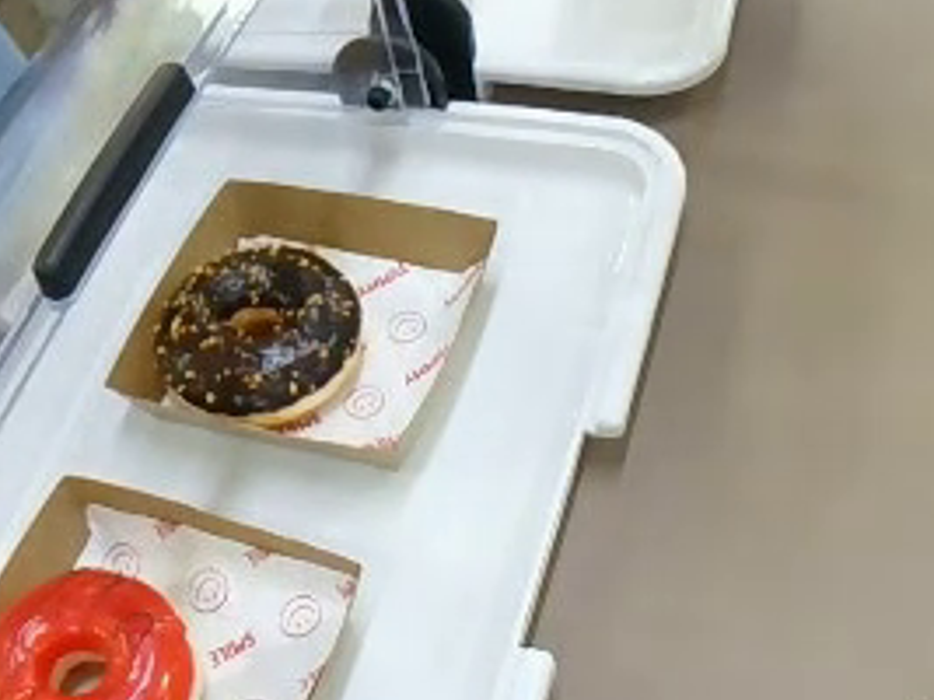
Q1. open gripper how much for the chocolate donut at <257, 337>?
A1. 9 centimetres

